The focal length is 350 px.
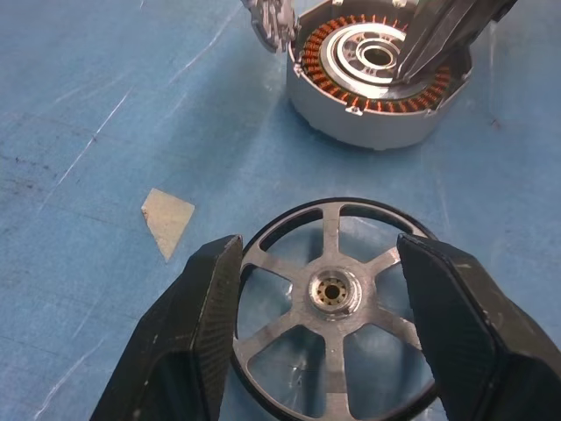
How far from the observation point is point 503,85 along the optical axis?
0.718 feet

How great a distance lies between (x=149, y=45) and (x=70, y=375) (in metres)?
0.190

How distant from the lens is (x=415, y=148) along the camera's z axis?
0.187 m

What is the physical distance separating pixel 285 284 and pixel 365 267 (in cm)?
3.5

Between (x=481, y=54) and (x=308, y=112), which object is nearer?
(x=308, y=112)

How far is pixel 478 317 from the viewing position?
0.065 metres

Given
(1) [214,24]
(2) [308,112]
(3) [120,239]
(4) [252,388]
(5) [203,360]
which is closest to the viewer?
(5) [203,360]

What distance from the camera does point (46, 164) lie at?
16.9cm

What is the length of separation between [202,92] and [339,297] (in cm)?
14.2

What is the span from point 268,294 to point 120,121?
12.4 cm

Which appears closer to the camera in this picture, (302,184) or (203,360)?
(203,360)

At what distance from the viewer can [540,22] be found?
250 millimetres

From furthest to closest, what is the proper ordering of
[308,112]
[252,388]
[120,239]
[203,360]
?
[308,112]
[120,239]
[252,388]
[203,360]

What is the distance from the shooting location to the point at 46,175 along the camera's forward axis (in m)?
0.166

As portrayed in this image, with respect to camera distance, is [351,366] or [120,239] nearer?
[351,366]

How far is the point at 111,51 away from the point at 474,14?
7.97 inches

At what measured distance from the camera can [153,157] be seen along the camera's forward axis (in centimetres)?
17.4

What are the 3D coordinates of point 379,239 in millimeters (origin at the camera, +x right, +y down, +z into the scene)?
(45, 11, 158)

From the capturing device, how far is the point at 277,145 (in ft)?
0.594

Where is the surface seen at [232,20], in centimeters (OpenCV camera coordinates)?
(-3.3, -13.3, 23.1)

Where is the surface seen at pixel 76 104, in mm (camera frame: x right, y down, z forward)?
(-114, -62, 189)

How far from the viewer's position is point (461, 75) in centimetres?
16.6

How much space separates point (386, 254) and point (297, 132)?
0.086 m
